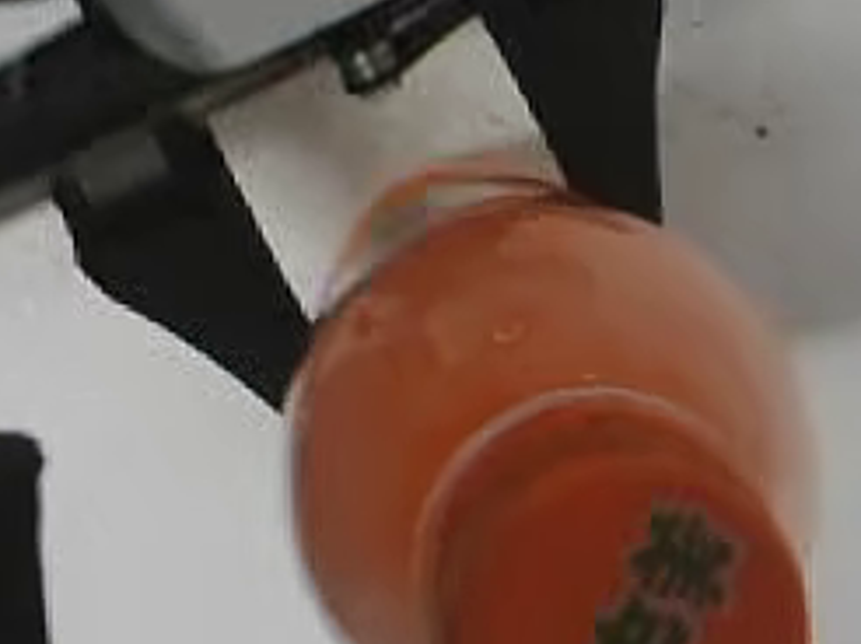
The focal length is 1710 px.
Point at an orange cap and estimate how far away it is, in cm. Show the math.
Position in the image: (621, 586)
Edge pixels: (444, 628), (801, 584)
Apparent size = √((801 - 444)² + (628 - 584)²) = 360 px
True size ≈ 2.8 cm
Distance from the camera = focal length × true size / apparent size = 1710 × 2.8 / 360 = 13.3 cm
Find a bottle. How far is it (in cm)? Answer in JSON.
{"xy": [551, 446], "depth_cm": 14.0}
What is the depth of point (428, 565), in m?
0.143
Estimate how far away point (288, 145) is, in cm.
37.2
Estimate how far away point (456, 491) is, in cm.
14.5
